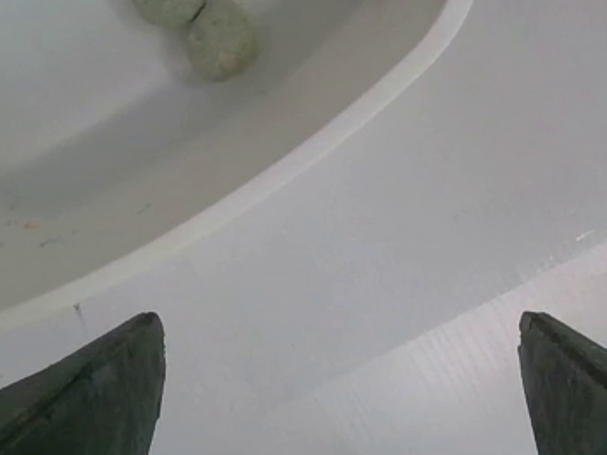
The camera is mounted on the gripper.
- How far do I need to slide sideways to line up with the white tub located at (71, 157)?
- 12.3 centimeters to the left.
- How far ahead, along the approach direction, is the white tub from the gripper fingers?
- About 14.4 centimeters.
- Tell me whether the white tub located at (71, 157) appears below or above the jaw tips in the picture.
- Above.
